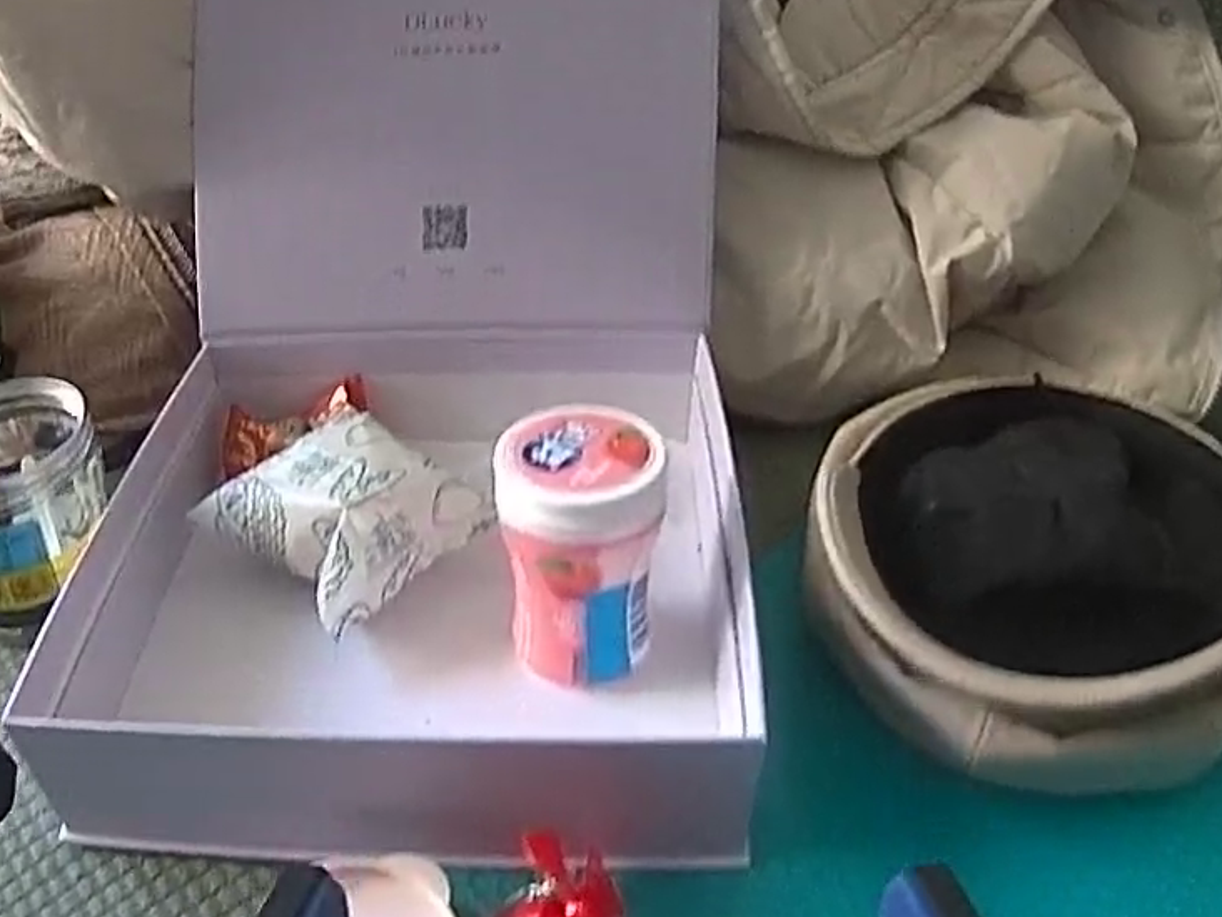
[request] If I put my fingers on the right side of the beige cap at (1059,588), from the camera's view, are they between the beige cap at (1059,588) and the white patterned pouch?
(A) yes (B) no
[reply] (B)
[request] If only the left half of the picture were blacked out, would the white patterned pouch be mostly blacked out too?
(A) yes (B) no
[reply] (A)
